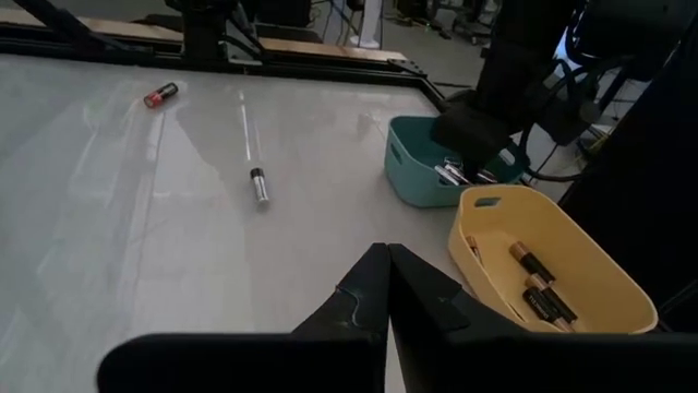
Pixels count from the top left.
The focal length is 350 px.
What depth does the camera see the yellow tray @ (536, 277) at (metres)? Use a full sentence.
From the lens, the yellow tray @ (536, 277) is about 0.322 m away.

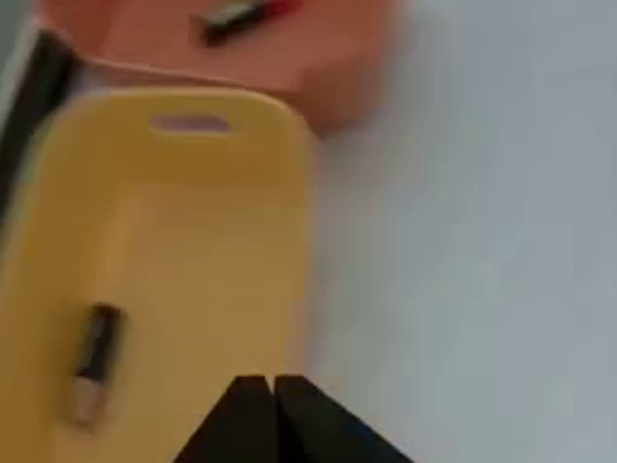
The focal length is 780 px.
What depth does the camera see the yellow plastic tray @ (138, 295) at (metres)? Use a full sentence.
From the lens, the yellow plastic tray @ (138, 295) is about 0.319 m away.

